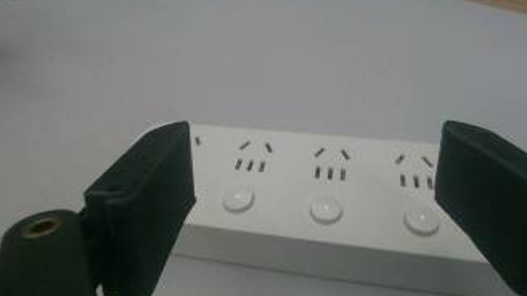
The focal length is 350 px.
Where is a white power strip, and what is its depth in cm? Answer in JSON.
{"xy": [317, 206], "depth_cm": 15.9}
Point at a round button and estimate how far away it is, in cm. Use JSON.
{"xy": [421, 219], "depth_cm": 15.1}
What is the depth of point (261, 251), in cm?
16.2
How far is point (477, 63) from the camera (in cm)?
30.1
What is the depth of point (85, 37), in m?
0.379
